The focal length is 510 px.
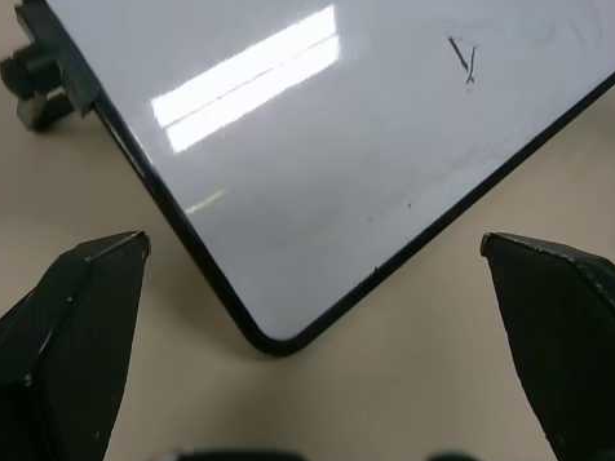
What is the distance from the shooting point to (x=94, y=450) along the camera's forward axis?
2.90 inches

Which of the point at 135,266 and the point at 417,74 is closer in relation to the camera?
the point at 135,266

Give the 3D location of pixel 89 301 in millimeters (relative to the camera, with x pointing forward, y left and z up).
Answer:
(72, 31, -10)

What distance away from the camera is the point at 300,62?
169 mm

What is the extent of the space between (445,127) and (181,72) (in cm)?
9.8

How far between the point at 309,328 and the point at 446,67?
0.111 m

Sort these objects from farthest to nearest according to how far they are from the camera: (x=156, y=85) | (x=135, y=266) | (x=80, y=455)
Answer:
(x=156, y=85) > (x=135, y=266) > (x=80, y=455)

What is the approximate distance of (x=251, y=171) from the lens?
15.9cm

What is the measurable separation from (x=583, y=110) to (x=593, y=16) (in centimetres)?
4.7

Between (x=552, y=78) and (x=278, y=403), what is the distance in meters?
0.173

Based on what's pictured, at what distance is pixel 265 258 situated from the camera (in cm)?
15.9

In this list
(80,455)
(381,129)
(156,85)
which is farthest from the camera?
(381,129)

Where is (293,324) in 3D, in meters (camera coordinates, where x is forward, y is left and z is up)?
(0.161, 0.004, -0.029)

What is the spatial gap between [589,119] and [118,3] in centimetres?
19.6

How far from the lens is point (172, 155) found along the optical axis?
0.492 ft

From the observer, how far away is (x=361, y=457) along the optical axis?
0.470ft

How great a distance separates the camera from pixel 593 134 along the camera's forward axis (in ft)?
0.724

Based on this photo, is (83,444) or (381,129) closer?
(83,444)

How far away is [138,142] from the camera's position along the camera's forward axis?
14.6cm

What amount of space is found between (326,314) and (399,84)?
3.41 inches

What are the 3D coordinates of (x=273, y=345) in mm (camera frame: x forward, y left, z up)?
(158, 11, -35)

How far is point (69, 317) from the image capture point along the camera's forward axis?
0.216 feet
